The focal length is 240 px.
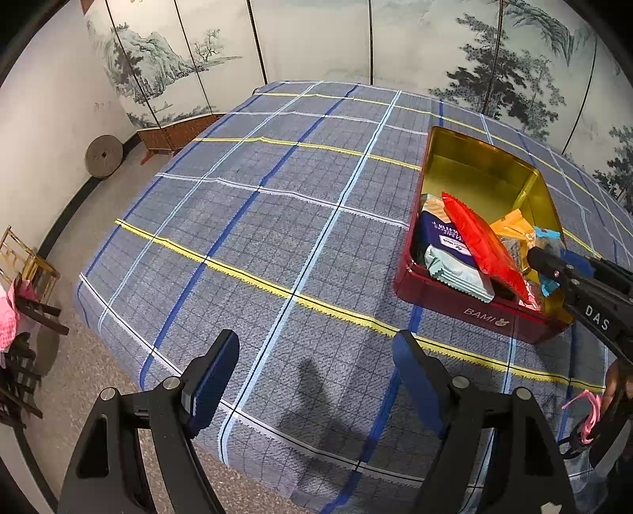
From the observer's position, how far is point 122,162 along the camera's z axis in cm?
182.0

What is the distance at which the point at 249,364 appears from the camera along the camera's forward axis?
17.7 centimetres

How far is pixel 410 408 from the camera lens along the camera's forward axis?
0.149m

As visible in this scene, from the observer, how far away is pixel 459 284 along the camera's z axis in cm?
14.1

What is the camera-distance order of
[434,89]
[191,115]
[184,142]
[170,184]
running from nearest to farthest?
[170,184], [434,89], [191,115], [184,142]

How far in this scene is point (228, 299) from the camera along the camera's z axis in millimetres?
208

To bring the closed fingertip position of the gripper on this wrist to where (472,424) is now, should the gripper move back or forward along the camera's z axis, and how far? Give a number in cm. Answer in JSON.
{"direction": "back", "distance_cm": 8.0}

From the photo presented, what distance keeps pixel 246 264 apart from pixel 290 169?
0.473 feet

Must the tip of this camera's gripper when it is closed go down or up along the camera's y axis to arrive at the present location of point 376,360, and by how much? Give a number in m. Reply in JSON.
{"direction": "down", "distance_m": 0.035}

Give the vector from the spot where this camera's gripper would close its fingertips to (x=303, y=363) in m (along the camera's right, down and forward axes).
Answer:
(-0.009, 0.037, 0.045)

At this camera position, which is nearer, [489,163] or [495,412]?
[495,412]

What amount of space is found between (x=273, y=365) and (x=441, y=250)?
148 mm

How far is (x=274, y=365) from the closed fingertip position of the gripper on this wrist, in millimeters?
68

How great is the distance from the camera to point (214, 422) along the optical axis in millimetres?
151

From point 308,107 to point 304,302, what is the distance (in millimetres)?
397

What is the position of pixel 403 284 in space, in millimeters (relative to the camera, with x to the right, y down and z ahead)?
(67, 12, 178)

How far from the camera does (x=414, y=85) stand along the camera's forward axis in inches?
28.73

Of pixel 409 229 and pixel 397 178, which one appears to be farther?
pixel 397 178

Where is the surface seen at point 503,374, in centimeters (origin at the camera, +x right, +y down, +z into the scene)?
(16.1, 9.0, 14.7)

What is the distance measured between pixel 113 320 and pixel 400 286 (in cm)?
30.4

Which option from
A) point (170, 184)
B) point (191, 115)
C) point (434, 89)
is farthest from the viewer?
point (191, 115)

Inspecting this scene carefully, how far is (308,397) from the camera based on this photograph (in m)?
0.161

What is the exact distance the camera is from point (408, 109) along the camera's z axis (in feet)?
1.251

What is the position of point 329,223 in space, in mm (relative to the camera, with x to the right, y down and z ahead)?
(14, -45, 242)

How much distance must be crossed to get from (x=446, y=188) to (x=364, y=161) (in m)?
0.112

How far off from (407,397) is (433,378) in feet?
0.332

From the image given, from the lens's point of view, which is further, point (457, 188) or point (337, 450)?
point (457, 188)
